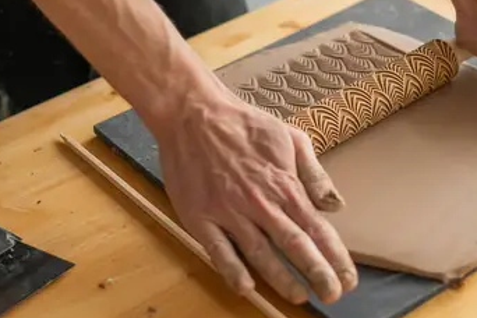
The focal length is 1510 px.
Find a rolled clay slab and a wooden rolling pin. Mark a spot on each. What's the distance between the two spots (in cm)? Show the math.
Rolled clay slab: at (442, 169), depth ≈ 110.0 cm
Wooden rolling pin: at (378, 94), depth ≈ 113.8 cm
Offset in the image plane ≈ 7.1 cm
Depth offset = 113.8 − 110.0 = 3.8 cm
Distance = √(offset in the image plane² + depth offset²) = √(7.1² + 3.8²) = 8.1 cm
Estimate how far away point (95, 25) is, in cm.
105.2
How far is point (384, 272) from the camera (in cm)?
103.6
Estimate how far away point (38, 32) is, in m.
1.355
